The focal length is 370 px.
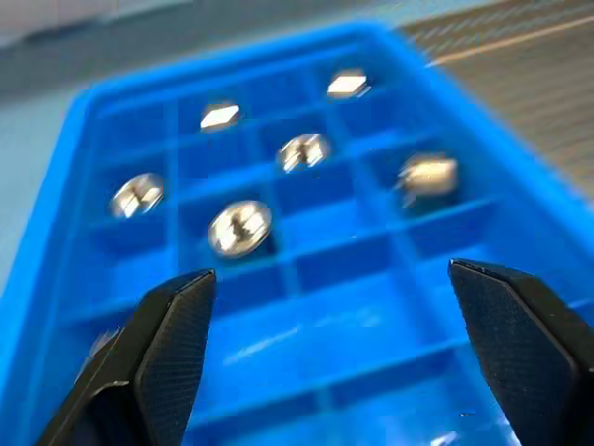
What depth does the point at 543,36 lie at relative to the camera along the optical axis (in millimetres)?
352

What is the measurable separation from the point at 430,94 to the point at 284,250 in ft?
0.376

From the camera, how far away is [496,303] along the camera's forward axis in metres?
0.081

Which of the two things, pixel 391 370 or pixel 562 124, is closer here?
pixel 391 370

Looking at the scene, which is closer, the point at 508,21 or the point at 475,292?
the point at 475,292

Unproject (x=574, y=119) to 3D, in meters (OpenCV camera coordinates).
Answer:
(0.209, -0.081, 0.271)

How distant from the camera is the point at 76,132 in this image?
0.649 feet

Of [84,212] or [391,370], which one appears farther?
[84,212]

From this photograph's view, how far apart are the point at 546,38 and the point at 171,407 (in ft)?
1.453

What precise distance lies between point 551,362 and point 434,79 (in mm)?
173

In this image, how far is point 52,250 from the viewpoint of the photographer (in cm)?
15.2

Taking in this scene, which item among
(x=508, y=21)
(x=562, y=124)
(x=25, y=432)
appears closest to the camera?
(x=25, y=432)

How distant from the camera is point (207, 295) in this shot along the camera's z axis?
0.319 ft

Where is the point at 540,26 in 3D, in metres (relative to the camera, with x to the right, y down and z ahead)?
(0.245, -0.201, 0.361)

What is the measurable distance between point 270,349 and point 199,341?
3.38 inches

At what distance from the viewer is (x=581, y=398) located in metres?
0.059

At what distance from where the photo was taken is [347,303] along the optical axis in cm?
17.9

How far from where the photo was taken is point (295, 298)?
171 millimetres

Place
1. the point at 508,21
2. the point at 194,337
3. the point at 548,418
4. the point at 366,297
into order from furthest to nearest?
the point at 508,21
the point at 366,297
the point at 194,337
the point at 548,418

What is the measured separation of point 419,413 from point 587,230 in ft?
0.299

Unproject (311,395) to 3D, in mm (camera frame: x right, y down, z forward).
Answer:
(5, 61, 131)

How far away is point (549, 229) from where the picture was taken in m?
0.135
